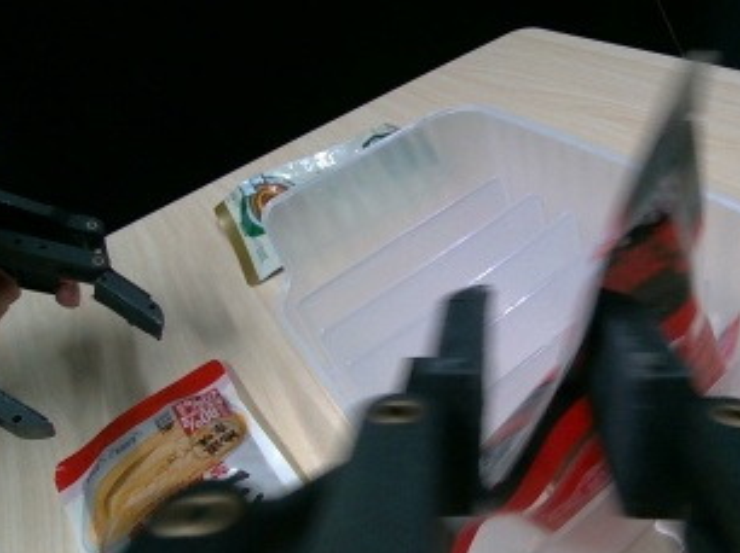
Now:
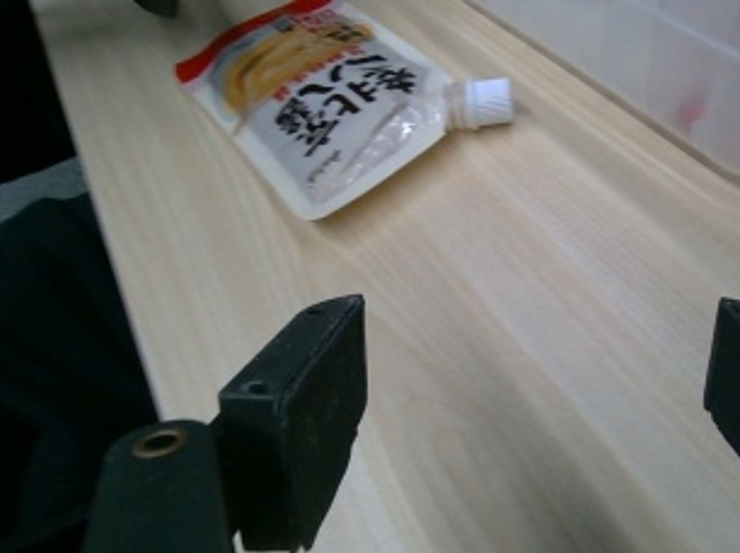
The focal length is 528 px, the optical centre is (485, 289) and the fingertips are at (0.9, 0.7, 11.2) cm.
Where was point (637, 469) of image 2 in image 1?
out of view
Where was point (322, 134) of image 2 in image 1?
out of view
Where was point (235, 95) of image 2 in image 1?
[100, 519]
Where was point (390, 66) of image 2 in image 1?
[247, 492]
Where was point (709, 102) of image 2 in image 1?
out of view
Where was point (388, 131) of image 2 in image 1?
out of view
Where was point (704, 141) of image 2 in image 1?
out of view
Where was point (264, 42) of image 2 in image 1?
[142, 445]
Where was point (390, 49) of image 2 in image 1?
[257, 454]
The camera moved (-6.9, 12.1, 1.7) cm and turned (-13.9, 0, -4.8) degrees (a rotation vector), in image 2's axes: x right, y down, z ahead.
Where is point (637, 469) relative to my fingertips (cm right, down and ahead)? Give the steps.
Same point in image 1: out of view, so can't triangulate
Depth by eye ≈ 13.9 cm
Right of the camera = (x - centre x) × depth / focal length = (637 - 485) × 13.9 / 528 = 4.0 cm
Down from the camera = (y - centre y) × depth / focal length = (469 - 289) × 13.9 / 528 = 4.7 cm
Offset = (right, down, depth) - fingertips = (4.0, 4.7, 13.9) - (0.9, 0.7, 11.2) = (3.1, 4.0, 2.7) cm
If I closed now, would that point be between the fingertips? no
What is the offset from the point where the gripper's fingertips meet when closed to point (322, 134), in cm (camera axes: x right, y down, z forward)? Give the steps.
Same point in image 1: out of view, so can't triangulate
Depth by eye ≈ 20.8 cm
Right of the camera = (x - centre x) × depth / focal length = (322 - 485) × 20.8 / 528 = -6.4 cm
Down from the camera = (y - centre y) × depth / focal length = (134 - 289) × 20.8 / 528 = -6.1 cm
Offset = (right, down, depth) - fingertips = (-6.4, -6.1, 20.8) - (0.9, 0.7, 11.2) = (-7.3, -6.8, 9.6) cm
If I closed now, would that point be between the fingertips? no
